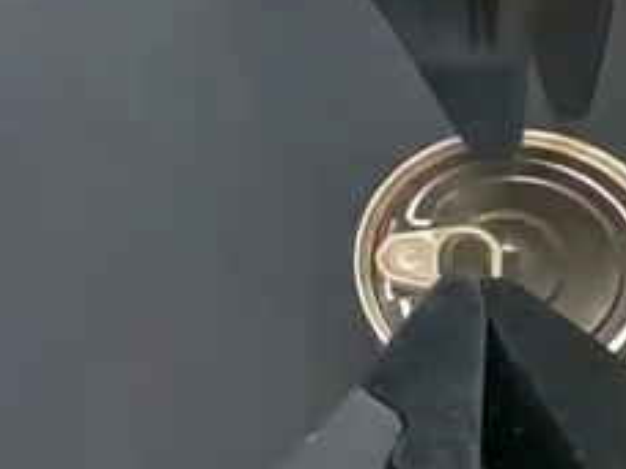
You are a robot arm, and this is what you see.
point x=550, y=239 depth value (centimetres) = 24
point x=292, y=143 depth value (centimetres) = 32
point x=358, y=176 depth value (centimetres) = 31
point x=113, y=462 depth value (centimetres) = 26
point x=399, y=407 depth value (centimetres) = 7
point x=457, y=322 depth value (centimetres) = 9
